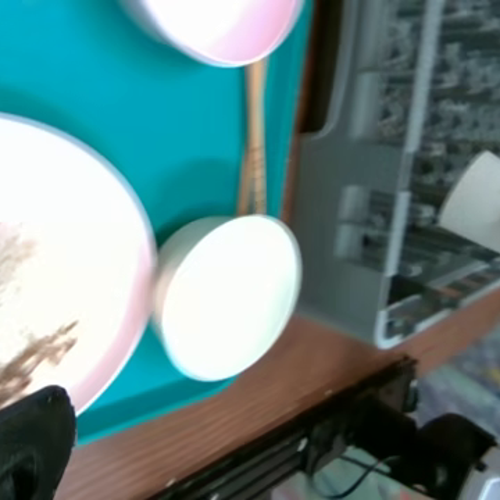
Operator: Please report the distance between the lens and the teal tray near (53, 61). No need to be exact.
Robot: 23 centimeters.
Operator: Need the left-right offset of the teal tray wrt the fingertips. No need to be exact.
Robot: Left: 12 centimeters.
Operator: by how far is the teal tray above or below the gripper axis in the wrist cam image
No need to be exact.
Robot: Up: 6 centimeters.
